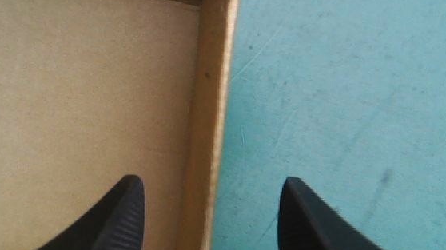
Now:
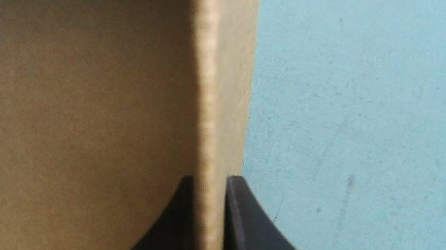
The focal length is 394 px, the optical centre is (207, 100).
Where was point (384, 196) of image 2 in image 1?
[427, 200]
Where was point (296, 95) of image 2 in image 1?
[328, 52]
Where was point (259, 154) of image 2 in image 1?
[265, 131]
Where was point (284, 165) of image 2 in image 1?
[298, 148]
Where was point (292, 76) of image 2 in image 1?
[326, 24]
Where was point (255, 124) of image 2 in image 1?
[265, 89]
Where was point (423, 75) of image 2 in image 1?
out of view
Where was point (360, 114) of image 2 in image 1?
[416, 86]
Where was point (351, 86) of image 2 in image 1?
[410, 45]
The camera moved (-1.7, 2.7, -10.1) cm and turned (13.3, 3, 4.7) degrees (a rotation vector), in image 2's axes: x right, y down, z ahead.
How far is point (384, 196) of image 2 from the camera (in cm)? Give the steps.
Match in image 1: (427, 200)
Lens distortion: small
With the camera's turn undone = (427, 200) rotated by (-13.3, -3, -4.7) degrees = (430, 281)
Parallax in y = 281 − 196 = 85 px
Pixels from centre = 281 − 100 = 181 px
Depth = (focal length × move down − pixels from centre × move ahead) ÷ parallax = (394 × 2.7 − 181 × (-10.1)) ÷ 85 = (1063.8 − (-1828.1)) ÷ 85 = 2891.9 ÷ 85 = 34.0 cm
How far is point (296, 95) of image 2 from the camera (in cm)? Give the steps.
Match in image 1: (328, 52)
Lens distortion: small
With the camera's turn undone = (328, 52) rotated by (-13.3, -3, -4.7) degrees = (305, 135)
Parallax in y = 135 − 95 = 40 px
Pixels from centre = 135 − 100 = 35 px
Depth = (focal length × move down − pixels from centre × move ahead) ÷ parallax = (394 × 2.7 − 35 × (-10.1)) ÷ 40 = (1063.8 − (-353.5)) ÷ 40 = 1417.3 ÷ 40 = 35.4 cm
